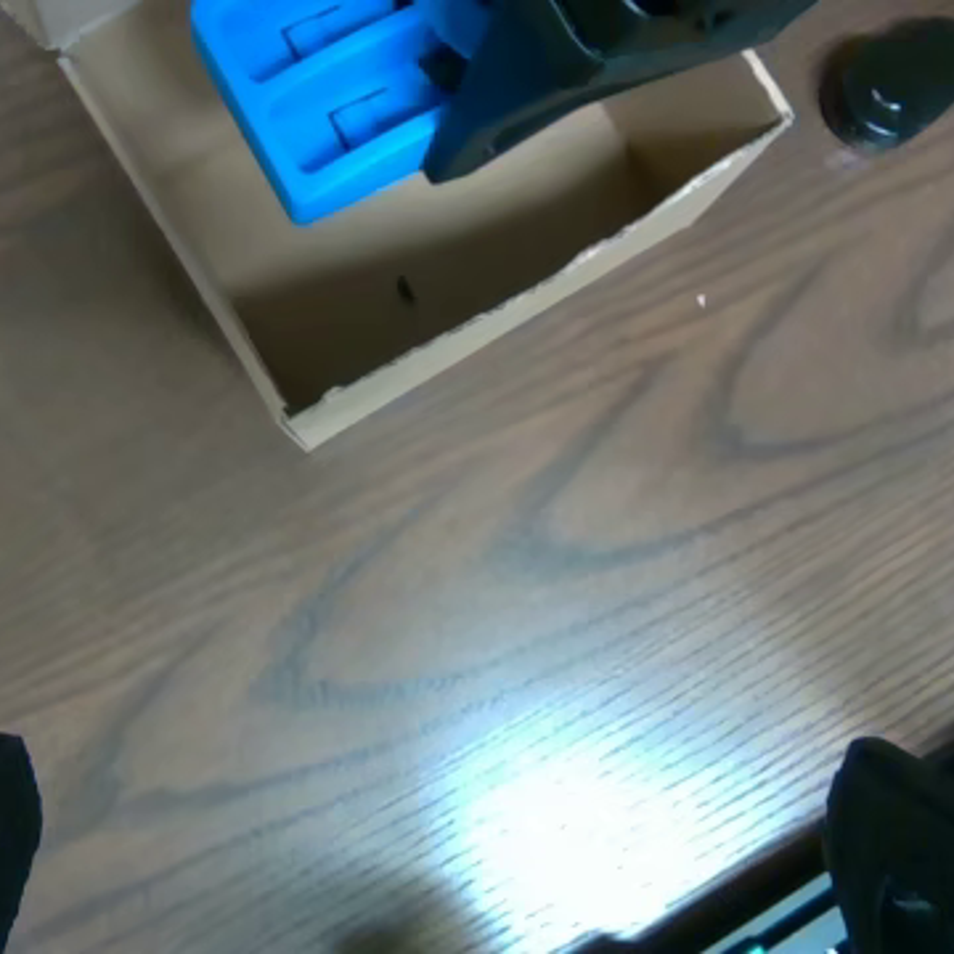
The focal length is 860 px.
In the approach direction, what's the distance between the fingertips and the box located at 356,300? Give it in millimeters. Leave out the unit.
289
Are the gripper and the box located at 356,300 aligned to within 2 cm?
No.
